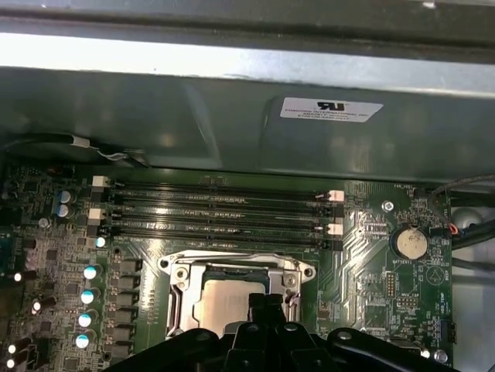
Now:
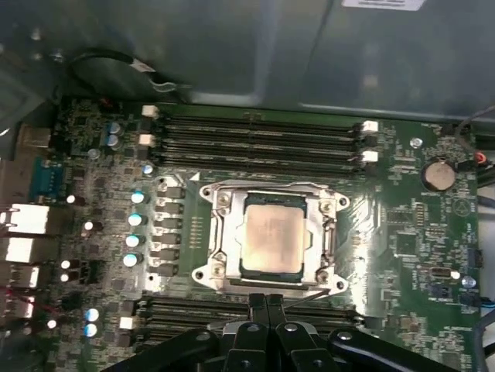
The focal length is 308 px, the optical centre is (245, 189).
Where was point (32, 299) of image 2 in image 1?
out of view
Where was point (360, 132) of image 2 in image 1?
[326, 201]
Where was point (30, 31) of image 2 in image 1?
out of view
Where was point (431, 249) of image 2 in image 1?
[401, 322]
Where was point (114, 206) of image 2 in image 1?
[67, 279]
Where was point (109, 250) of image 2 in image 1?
[62, 327]
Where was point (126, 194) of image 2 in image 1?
[79, 266]
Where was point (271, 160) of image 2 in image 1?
[232, 227]
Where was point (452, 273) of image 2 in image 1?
[422, 352]
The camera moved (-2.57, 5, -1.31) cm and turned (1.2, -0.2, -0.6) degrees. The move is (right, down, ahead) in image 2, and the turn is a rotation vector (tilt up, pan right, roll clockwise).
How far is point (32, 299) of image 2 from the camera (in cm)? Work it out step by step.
Match in image 1: out of view, so can't triangulate
Depth ≈ 18.7 cm
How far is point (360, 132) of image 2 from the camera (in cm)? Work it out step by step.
Match in image 1: (326, 201)
Lens distortion: small
Corrected for the turn = (326, 201) rotated by (-1.2, 0.2, 0.6) degrees = (327, 208)
Disparity in y = 208 - 132 = 76 px
Pixels from centre = 208 - 189 = 19 px
Depth = (focal length * move down - pixels from centre * move ahead) / disparity = (308 * 5 - 19 * (-1.31)) / 76 = (1540 - (-24.89)) / 76 = 1564.89 / 76 = 20.6 cm
